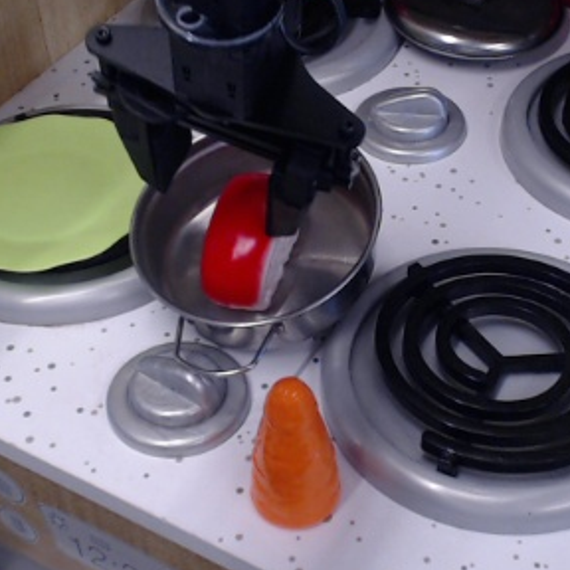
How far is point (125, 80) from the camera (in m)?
0.422
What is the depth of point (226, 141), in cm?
43.1
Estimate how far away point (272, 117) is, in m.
0.405
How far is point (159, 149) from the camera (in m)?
0.450
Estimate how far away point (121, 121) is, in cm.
42.8
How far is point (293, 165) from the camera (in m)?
0.414
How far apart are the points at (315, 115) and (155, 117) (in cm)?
6.4
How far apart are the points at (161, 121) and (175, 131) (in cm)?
2.0
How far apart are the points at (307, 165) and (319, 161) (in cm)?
0.4
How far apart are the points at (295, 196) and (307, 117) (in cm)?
3.2
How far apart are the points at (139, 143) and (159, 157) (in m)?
0.018
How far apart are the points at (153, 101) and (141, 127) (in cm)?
1.0
